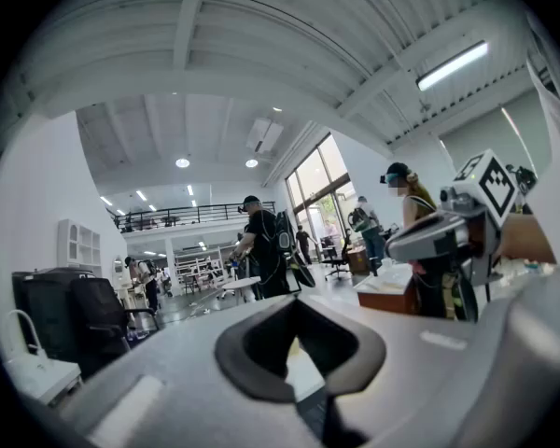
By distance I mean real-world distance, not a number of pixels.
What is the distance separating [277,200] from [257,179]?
1679mm

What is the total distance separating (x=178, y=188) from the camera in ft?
20.006

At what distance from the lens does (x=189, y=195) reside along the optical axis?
688.5cm

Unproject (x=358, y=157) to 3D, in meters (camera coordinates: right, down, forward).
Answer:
(2.108, -1.830, 3.265)

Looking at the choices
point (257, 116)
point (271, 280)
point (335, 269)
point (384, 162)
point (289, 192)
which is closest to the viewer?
point (271, 280)

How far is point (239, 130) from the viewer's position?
488.7 cm

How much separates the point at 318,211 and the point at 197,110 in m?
5.951

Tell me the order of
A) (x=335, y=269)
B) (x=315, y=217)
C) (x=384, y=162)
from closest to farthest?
(x=384, y=162)
(x=335, y=269)
(x=315, y=217)

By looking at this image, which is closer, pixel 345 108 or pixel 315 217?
pixel 345 108

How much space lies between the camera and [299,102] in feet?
4.364

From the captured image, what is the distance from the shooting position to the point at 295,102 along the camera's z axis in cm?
132.5

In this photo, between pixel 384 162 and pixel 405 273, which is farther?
pixel 384 162

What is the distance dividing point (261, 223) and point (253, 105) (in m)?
4.747

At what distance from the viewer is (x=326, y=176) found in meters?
4.839

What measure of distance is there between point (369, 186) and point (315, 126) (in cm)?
286.2

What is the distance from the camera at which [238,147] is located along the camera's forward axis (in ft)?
18.883

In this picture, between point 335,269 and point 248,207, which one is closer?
point 248,207

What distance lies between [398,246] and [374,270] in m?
1.288

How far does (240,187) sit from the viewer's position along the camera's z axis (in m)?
7.268

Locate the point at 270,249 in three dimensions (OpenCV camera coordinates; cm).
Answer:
(-9.7, 25.1, 136.3)

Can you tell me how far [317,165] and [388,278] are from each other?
507.6 centimetres

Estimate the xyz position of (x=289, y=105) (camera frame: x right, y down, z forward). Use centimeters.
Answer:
(9.1, -138.9, 135.0)

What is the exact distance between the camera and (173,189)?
6.004 meters
